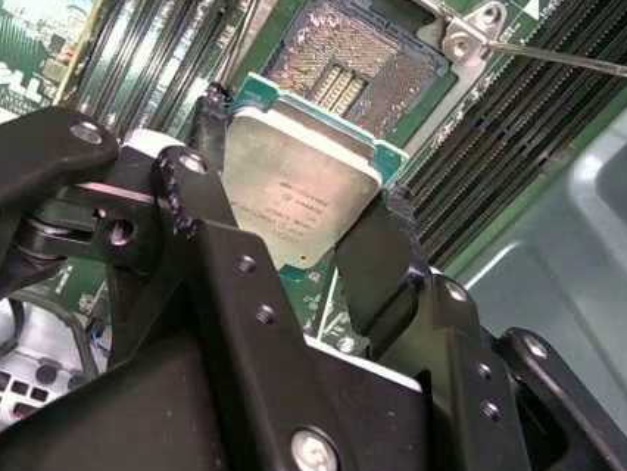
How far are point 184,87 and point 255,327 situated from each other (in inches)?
5.30

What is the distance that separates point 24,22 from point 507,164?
17.3cm

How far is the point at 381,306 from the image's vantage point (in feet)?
0.43

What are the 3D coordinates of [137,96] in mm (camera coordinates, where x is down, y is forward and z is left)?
(-47, 190, 59)

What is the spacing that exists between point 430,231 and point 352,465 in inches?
6.92

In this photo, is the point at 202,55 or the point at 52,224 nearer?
the point at 52,224

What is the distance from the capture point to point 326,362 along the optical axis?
89 mm

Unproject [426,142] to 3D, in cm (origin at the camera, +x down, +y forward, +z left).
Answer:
(-3.4, 21.2, -4.0)

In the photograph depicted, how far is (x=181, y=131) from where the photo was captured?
200 millimetres

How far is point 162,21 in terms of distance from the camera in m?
0.17

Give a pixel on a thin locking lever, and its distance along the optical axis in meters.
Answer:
(593, 62), 0.149 meters

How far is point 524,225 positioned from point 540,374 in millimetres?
129

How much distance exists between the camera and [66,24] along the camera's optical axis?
17.5 centimetres

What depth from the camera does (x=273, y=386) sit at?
0.225ft

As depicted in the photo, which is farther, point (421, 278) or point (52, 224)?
point (421, 278)

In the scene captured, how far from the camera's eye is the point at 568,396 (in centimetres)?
10.9

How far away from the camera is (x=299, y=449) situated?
0.206 feet
